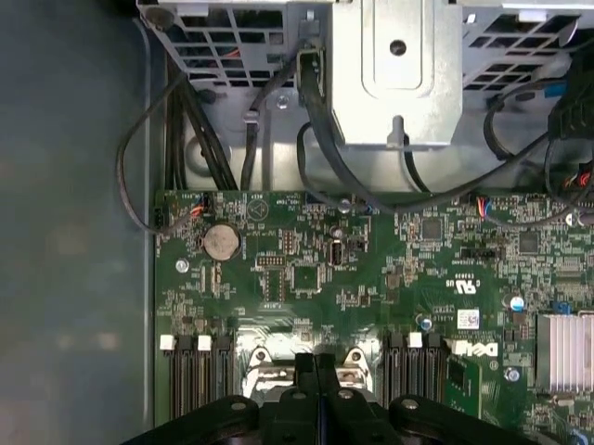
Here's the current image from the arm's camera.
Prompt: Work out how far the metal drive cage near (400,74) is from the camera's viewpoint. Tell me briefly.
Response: Measured from the camera, the metal drive cage near (400,74) is 5.3 in away.

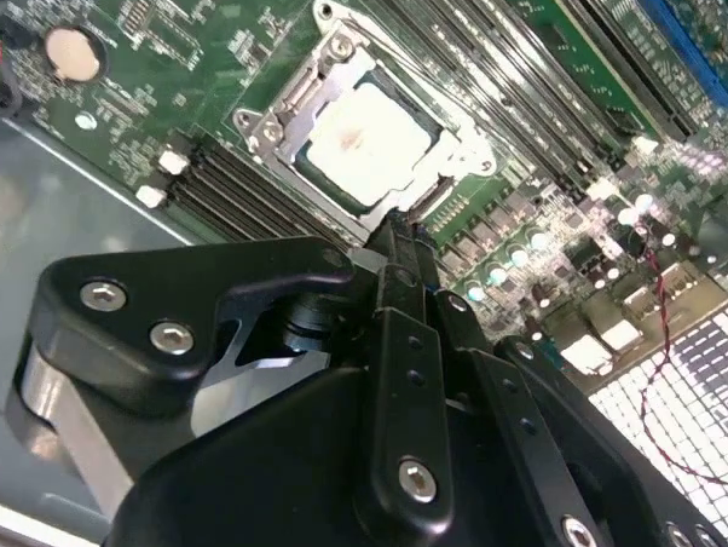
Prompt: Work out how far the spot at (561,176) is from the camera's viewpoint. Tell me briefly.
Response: Measured from the camera, the spot at (561,176) is 8.5 in away.

